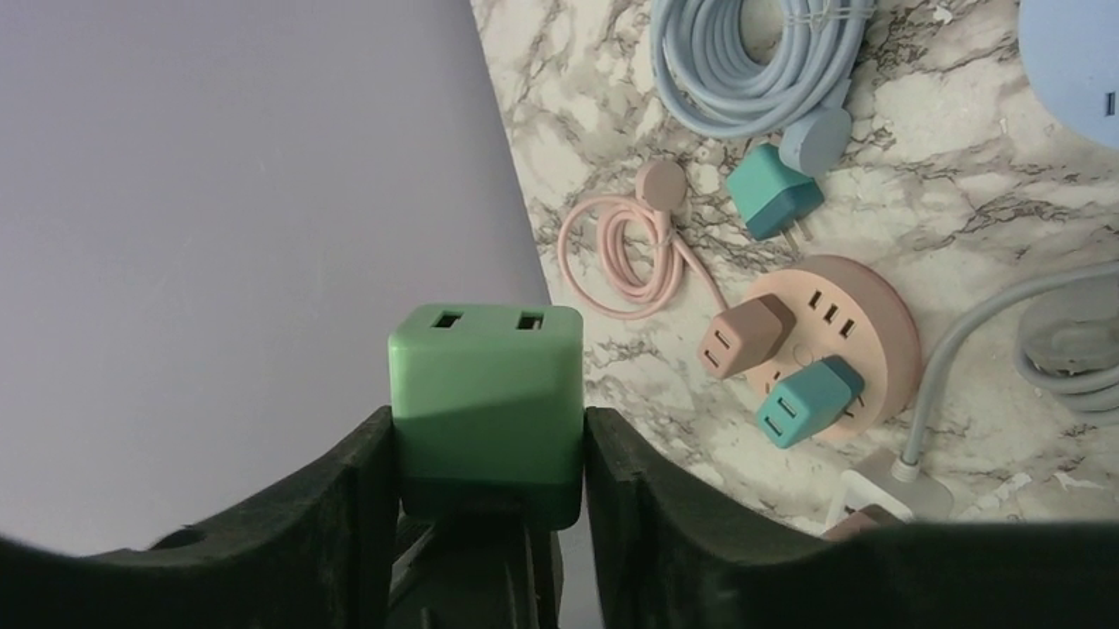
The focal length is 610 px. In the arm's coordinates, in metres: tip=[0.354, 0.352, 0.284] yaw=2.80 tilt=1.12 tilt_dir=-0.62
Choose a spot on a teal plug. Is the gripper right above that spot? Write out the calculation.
Teal plug: at (809, 398)
Where the gripper would land: (1085, 214)
Error right in the image ≈ -0.045 m
Error up in the image ≈ -0.108 m
Image right, in the arm's axes = (cos(yaw), sin(yaw)) = (cos(2.80), sin(2.80)) = (-0.942, 0.335)
Image up, in the arm's axes = (-sin(yaw), cos(yaw)) = (-0.335, -0.942)
Move = error right × image right + error up × image up = -0.045 × (-0.942, 0.335) + (-0.108) × (-0.335, -0.942) = (0.079, 0.087) m
Target = tip + move = (0.354, 0.352) + (0.079, 0.087) = (0.433, 0.439) m
Distance to move = √(0.079² + 0.087²) = 0.118 m
Lined up (within 0.02 m)? 0.118 ≥ 0.02, so no
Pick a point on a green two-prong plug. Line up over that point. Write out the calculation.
Green two-prong plug: at (485, 360)
Where the gripper would land: (1085, 214)
Error right in the image ≈ 0.012 m, after correcting for the viewing angle (in raw pixels, the point is left of the landing spot)
Error up in the image ≈ 0.028 m, after correcting for the viewing angle (in raw pixels, the point is below the landing spot)
Image right, in the arm's axes = (cos(yaw), sin(yaw)) = (cos(2.80), sin(2.80)) = (-0.942, 0.335)
Image up, in the arm's axes = (-sin(yaw), cos(yaw)) = (-0.335, -0.942)
Move = error right × image right + error up × image up = 0.012 × (-0.942, 0.335) + 0.028 × (-0.335, -0.942) = (-0.021, -0.022) m
Target = tip + move = (0.354, 0.352) + (-0.021, -0.022) = (0.333, 0.330) m
Distance to move = √((-0.021)² + (-0.022)²) = 0.030 m
Already lined up (within 0.02 m)? 0.030 ≥ 0.02, so no
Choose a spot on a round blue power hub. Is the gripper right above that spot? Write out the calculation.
Round blue power hub: at (1083, 64)
Where the gripper would land: (1085, 214)
Error right in the image ≈ -0.014 m
Error up in the image ≈ 0.057 m
Image right, in the arm's axes = (cos(yaw), sin(yaw)) = (cos(2.80), sin(2.80)) = (-0.942, 0.335)
Image up, in the arm's axes = (-sin(yaw), cos(yaw)) = (-0.335, -0.942)
Move = error right × image right + error up × image up = -0.014 × (-0.942, 0.335) + 0.057 × (-0.335, -0.942) = (-0.006, -0.058) m
Target = tip + move = (0.354, 0.352) + (-0.006, -0.058) = (0.348, 0.294) m
Distance to move = √((-0.006)² + (-0.058)²) = 0.058 m
Lined up (within 0.02 m)? 0.058 ≥ 0.02, so no
